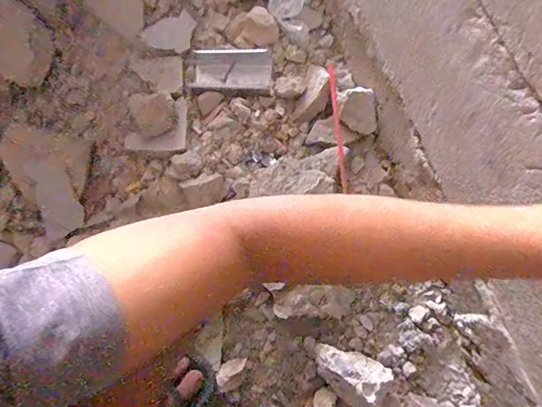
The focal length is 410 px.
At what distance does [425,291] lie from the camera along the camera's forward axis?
658 mm

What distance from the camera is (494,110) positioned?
15.92 inches

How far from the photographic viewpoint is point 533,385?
1.548 ft

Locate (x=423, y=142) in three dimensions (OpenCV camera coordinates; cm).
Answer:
(20.7, -8.3, 55.7)

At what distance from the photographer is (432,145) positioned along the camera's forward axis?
21.32 inches

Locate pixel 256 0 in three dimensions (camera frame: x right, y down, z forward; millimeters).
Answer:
(-26, -376, 760)

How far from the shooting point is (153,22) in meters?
0.756

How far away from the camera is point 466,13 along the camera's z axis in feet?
1.342

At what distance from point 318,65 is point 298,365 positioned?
0.508 metres

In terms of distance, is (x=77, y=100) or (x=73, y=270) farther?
(x=77, y=100)

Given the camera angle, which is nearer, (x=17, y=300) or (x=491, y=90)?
(x=17, y=300)

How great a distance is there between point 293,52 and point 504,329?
1.819 feet

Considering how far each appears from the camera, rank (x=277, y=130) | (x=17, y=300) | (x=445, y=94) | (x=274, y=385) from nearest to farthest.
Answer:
(x=17, y=300), (x=445, y=94), (x=274, y=385), (x=277, y=130)

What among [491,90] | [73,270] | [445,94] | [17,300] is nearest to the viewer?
[17,300]

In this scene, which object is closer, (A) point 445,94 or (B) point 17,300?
(B) point 17,300

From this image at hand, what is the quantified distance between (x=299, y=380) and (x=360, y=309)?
146 mm

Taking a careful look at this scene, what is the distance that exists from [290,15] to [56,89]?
0.436 meters

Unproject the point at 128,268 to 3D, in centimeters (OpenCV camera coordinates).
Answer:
(-8.2, 3.8, 23.5)

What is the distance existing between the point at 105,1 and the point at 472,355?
2.692ft

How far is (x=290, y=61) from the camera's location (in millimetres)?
745

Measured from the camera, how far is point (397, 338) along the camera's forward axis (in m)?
0.650

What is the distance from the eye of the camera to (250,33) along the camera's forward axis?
0.759 m

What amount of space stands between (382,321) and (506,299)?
21.6cm
